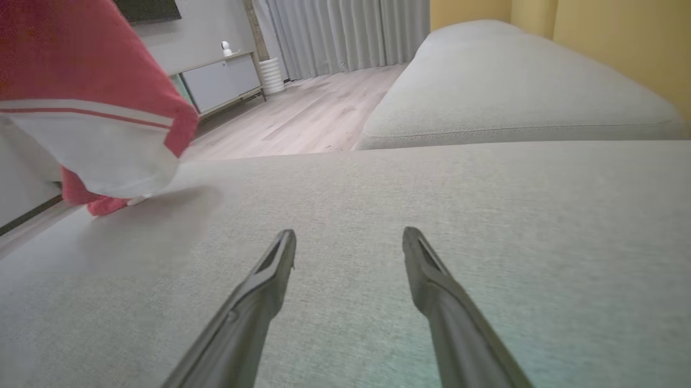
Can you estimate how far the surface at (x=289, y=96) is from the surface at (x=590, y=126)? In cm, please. 293.3 cm.
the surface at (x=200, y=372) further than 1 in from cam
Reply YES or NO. YES.
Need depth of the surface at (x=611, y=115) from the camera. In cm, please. 38.9 cm.
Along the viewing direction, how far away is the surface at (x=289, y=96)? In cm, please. 289.2 cm.
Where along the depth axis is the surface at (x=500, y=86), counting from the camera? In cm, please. 51.6 cm.
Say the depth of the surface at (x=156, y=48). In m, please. 2.095 m.
